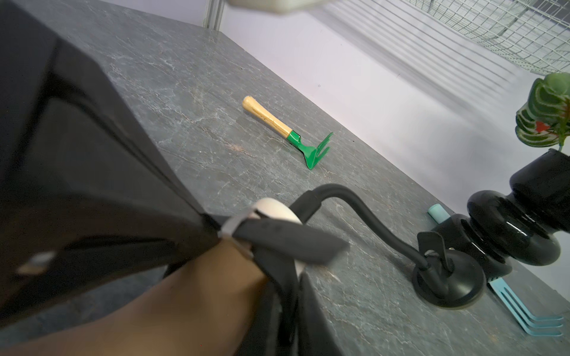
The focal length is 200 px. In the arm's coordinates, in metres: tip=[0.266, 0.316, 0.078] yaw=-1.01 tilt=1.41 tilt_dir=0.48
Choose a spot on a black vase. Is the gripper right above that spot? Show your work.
Black vase: pixel (509, 226)
Where the gripper would land: (287, 287)
Error right in the picture ≈ 0.306 m
Error up in the picture ≈ 0.123 m
Picture right, in the arm's axes = (cos(yaw), sin(yaw)) = (cos(-1.01), sin(-1.01)) = (0.532, -0.847)
Picture up, in the arm's axes = (-sin(yaw), cos(yaw)) = (0.847, 0.532)
Move = error right × picture right + error up × picture up = 0.306 × (0.532, -0.847) + 0.123 × (0.847, 0.532) = (0.267, -0.194) m
Target = tip + move = (0.266, 0.316) + (0.267, -0.194) = (0.533, 0.122) m
Length of the move = √(0.267² + (-0.194)²) = 0.330 m
Lined up (within 0.02 m)? 0.330 ≥ 0.02, so no
